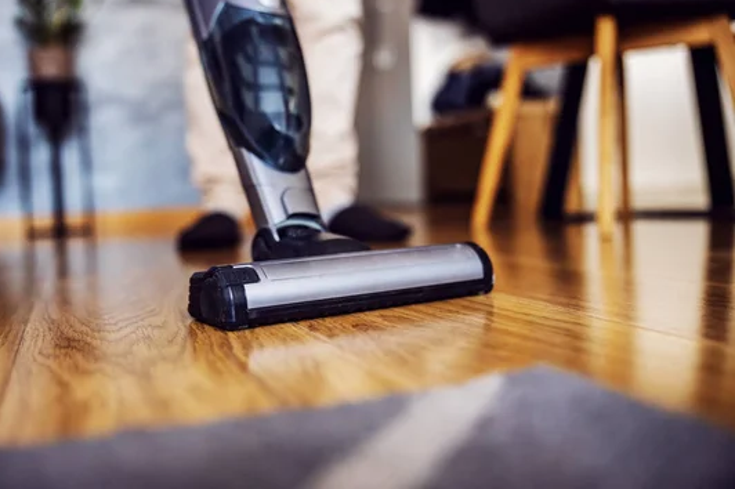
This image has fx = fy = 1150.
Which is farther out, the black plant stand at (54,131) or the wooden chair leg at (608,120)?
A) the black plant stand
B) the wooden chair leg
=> A
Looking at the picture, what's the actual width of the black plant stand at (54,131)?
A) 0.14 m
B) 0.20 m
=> B
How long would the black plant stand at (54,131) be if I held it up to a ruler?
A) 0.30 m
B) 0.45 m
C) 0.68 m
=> B
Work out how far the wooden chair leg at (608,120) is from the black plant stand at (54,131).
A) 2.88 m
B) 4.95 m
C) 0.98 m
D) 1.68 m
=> D
